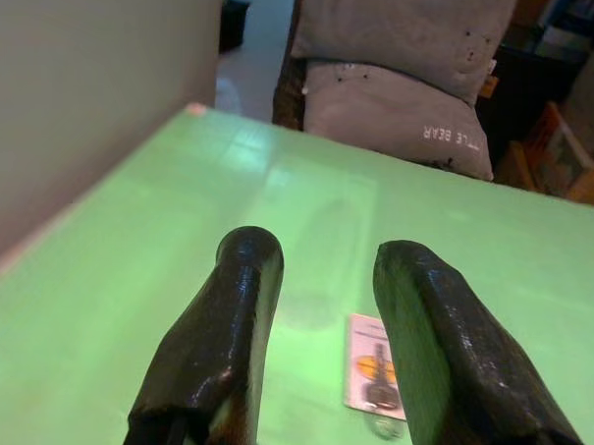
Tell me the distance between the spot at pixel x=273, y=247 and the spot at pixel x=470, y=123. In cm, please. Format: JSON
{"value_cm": 83.9}
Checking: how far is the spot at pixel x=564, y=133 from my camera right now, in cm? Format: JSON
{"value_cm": 95.0}
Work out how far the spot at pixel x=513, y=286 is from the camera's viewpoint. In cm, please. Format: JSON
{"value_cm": 38.9}
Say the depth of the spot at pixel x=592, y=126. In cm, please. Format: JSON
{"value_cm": 89.0}
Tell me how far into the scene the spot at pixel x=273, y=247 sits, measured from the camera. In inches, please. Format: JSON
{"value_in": 3.7}
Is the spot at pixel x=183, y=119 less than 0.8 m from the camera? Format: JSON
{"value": true}
